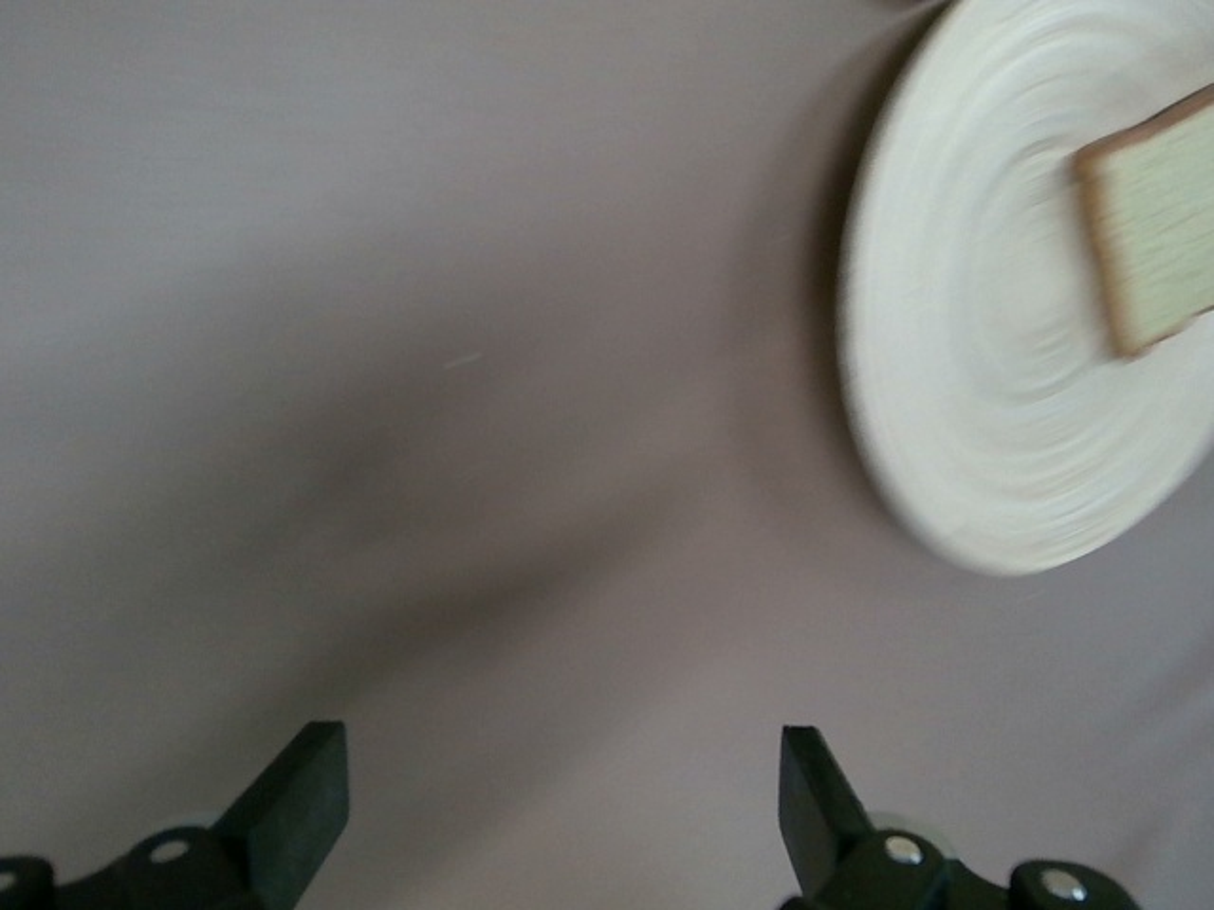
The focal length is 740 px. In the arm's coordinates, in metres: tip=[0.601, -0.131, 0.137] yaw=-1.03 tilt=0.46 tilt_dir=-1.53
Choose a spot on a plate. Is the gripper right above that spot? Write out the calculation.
Plate: pixel (1017, 444)
Going straight down, the gripper lands at: (443, 527)
Gap right in the picture ≈ 0.305 m
Gap up in the picture ≈ -0.005 m (measured in the arm's xy plane; from this camera angle, the point appears above the landing spot)
Picture right, in the arm's axes = (cos(yaw), sin(yaw)) = (cos(-1.03), sin(-1.03)) = (0.515, -0.857)
Picture up, in the arm's axes = (-sin(yaw), cos(yaw)) = (0.857, 0.515)
Move = gap right × picture right + gap up × picture up = 0.305 × (0.515, -0.857) + (-0.005) × (0.857, 0.515) = (0.153, -0.264) m
New position = tip + move = (0.601, -0.131) + (0.153, -0.264) = (0.754, -0.395) m
Length of the move = √(0.153² + (-0.264)²) = 0.305 m
Lined up (within 0.02 m)? 0.305 ≥ 0.02, so no
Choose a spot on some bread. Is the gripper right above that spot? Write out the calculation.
Bread: pixel (1148, 175)
Going straight down, the gripper lands at: (443, 527)
Gap right in the picture ≈ 0.342 m
Gap up in the picture ≈ 0.131 m
Picture right, in the arm's axes = (cos(yaw), sin(yaw)) = (cos(-1.03), sin(-1.03)) = (0.515, -0.857)
Picture up, in the arm's axes = (-sin(yaw), cos(yaw)) = (0.857, 0.515)
Move = gap right × picture right + gap up × picture up = 0.342 × (0.515, -0.857) + 0.131 × (0.857, 0.515) = (0.288, -0.226) m
New position = tip + move = (0.601, -0.131) + (0.288, -0.226) = (0.889, -0.357) m
Length of the move = √(0.288² + (-0.226)²) = 0.366 m
Lined up (within 0.02 m)? 0.366 ≥ 0.02, so no
